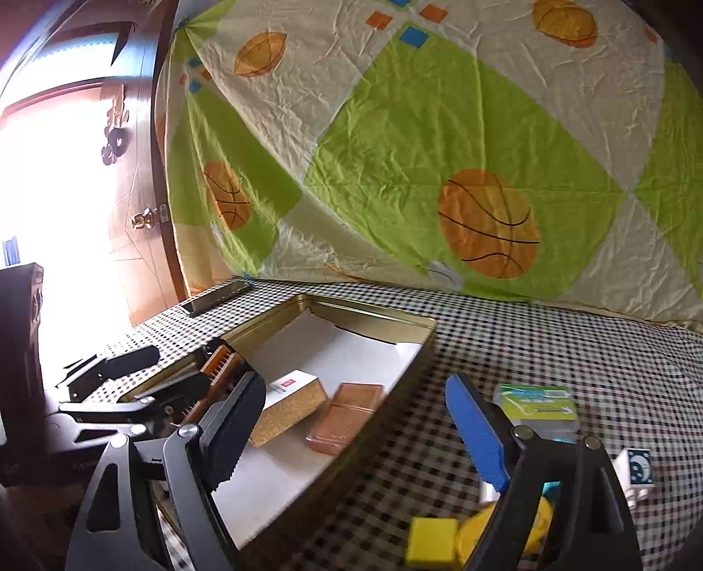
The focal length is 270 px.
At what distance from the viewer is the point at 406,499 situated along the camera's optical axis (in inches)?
5.72

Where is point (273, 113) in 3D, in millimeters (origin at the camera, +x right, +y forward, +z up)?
(-146, 385, 341)

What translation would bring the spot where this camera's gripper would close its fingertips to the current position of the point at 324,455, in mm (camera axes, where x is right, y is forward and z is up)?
(-24, 52, -79)

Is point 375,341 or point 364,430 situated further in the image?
point 375,341

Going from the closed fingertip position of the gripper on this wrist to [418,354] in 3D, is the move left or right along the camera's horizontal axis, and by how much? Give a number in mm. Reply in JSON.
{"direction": "right", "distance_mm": 52}

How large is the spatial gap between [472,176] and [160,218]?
0.774m

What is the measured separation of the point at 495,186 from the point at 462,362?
23.9 cm

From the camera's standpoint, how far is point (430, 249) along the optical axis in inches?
15.52

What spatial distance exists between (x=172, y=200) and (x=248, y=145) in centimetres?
28.0

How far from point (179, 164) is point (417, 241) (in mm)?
609

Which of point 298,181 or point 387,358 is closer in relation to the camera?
point 387,358

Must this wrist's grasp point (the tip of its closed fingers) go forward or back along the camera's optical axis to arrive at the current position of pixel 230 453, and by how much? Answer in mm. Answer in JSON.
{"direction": "back", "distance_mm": 61}

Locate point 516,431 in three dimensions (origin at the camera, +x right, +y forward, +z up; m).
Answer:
(0.051, 0.068, -0.041)

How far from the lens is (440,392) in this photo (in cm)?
24.3

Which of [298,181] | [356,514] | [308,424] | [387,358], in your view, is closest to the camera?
[356,514]

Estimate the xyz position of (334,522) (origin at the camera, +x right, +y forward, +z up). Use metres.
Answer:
(-0.013, 0.132, -0.143)

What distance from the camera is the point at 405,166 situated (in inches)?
13.81

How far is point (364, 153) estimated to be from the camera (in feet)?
1.199

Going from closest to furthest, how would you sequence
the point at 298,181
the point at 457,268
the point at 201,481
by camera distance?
the point at 201,481 < the point at 457,268 < the point at 298,181

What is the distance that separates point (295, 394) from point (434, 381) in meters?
0.139

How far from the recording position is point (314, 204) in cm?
46.1

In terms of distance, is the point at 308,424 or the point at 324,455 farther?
the point at 308,424

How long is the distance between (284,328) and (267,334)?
0.028m

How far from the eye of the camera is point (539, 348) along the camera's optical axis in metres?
0.277

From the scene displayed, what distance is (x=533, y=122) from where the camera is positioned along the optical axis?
244 mm

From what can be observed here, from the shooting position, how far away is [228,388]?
8.42 inches

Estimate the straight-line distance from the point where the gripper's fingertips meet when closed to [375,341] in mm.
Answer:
198
